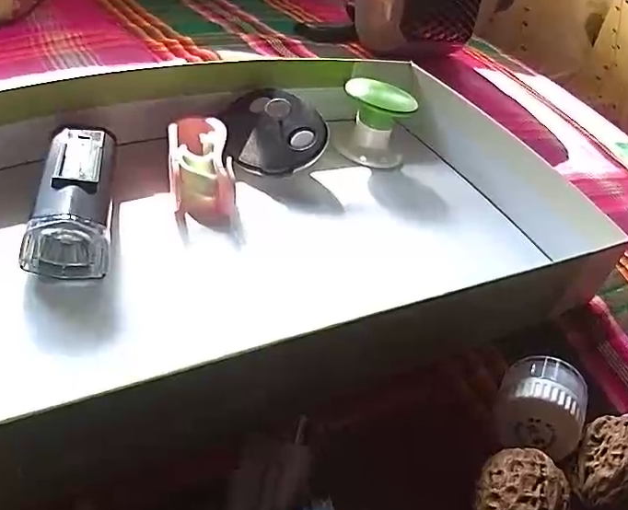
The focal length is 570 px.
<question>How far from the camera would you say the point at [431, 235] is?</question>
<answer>~22.7 cm.</answer>
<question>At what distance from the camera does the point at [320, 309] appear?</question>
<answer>~18.0 cm.</answer>
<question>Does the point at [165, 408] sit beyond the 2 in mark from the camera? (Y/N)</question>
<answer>Y.</answer>
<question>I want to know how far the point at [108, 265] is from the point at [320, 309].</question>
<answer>~6.8 cm.</answer>
